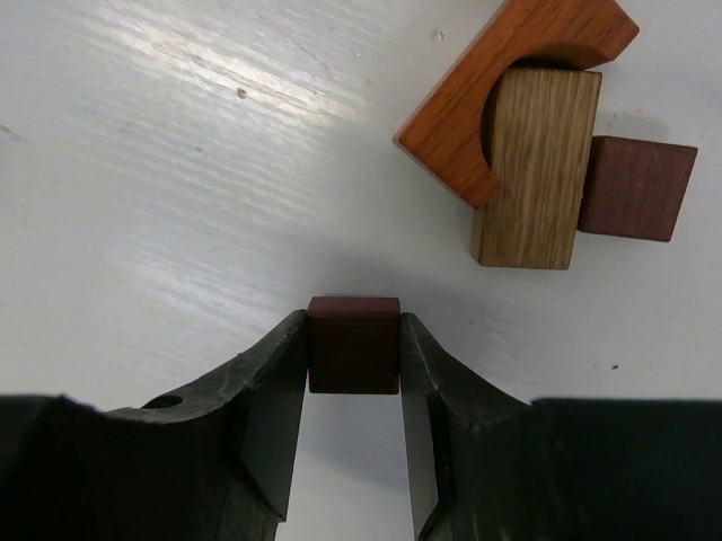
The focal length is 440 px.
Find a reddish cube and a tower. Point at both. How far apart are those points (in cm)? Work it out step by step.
Reddish cube: at (355, 342), depth ≈ 13.9 cm
Tower: at (536, 169), depth ≈ 13.1 cm
Offset in the image plane ≈ 7.5 cm
Depth offset = 13.9 - 13.1 = 0.8 cm
Distance = √(offset in the image plane² + depth offset²) = √(7.5² + 0.8²) = 7.5 cm
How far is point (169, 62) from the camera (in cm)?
13.6
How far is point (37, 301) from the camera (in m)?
0.156
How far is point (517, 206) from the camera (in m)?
0.134
